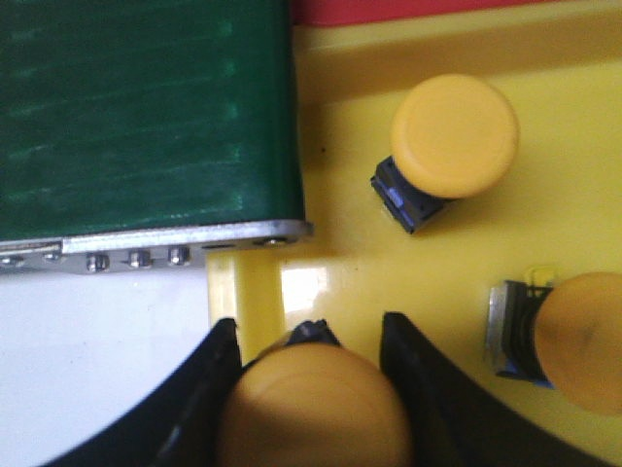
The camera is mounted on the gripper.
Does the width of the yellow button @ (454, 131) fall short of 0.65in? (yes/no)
no
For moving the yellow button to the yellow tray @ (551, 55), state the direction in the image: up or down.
up
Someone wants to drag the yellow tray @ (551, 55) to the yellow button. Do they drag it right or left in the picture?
left
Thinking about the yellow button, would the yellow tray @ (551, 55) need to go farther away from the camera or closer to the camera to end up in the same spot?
closer
